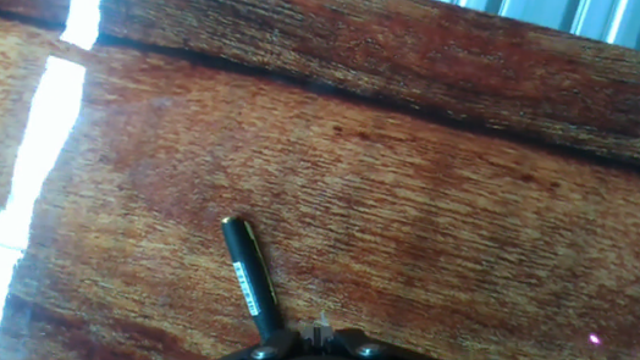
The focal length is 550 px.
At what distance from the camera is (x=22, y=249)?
31.4cm

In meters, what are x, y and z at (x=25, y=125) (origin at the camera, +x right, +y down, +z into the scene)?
(-0.164, -0.031, 0.311)

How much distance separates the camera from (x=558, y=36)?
0.287 m

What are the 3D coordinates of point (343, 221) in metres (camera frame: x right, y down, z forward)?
(0.013, 0.023, 0.299)

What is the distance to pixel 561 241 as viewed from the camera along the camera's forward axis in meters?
0.291

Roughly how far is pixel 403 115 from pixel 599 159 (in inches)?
4.09

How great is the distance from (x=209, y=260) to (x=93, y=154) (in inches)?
3.44

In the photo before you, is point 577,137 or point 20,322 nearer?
point 577,137

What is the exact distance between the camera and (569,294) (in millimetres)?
291

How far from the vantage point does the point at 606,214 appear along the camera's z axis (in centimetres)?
28.8

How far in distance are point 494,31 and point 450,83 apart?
3.5 centimetres

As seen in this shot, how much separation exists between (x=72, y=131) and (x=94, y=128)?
13mm

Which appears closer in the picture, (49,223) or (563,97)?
(563,97)

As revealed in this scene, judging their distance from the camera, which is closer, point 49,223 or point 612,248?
point 612,248

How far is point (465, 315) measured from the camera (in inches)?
11.64

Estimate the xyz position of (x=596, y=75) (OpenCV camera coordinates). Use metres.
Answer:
(0.143, -0.054, 0.286)

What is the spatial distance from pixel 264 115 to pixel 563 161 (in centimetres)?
16.1

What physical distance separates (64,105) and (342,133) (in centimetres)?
15.5

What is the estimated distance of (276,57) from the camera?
299mm

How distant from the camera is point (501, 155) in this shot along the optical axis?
291 mm

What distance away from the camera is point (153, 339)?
31.0cm
